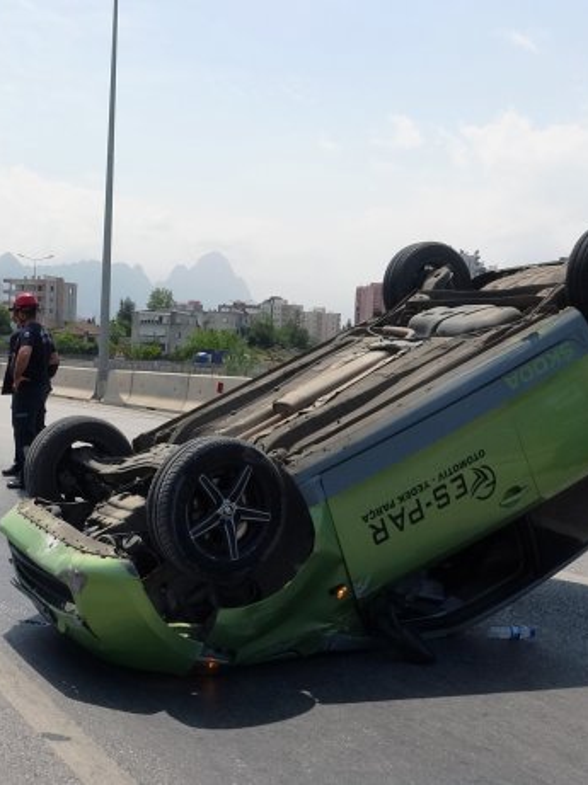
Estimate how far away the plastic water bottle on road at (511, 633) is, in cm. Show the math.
Edges: (486, 633), (536, 632)
True span ≈ 25.0 cm
Span in the image = √((536 − 486)² + (633 − 632)²) = 50 px
Focal length ≈ 1200 px
Distance from the camera = focal length × true span / span in the image = 1200 × 25.0 / 50 = 600.0 cm
